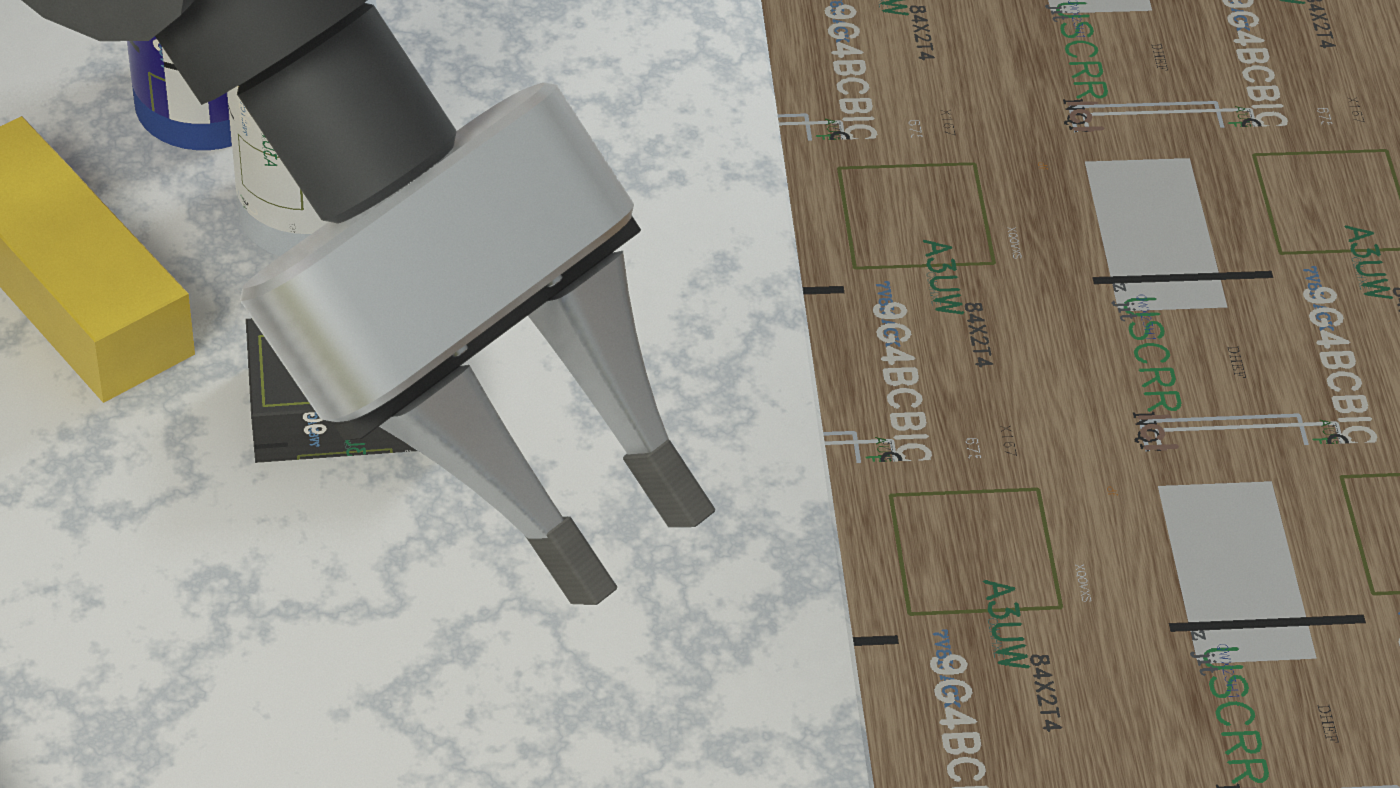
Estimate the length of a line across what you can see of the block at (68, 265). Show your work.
Physical size ≈ 5.1 cm
Opposite edges: (20, 309), (119, 220)
Size in pixels = √((119 − 20)² + (309 − 220)²) = 133 px
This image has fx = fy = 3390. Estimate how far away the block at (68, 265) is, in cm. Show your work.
Distance from the camera = focal length × physical size ÷ size in pixels = 3390 × 5.1 ÷ 133 = 130.0 cm
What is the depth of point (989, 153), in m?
2.469
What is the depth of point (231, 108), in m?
1.273
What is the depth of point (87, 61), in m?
1.378
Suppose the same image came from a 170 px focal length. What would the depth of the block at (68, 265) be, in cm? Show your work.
Distance from the camera = focal length × physical size ÷ size in pixels = 170 × 5.1 ÷ 133 = 6.5 cm
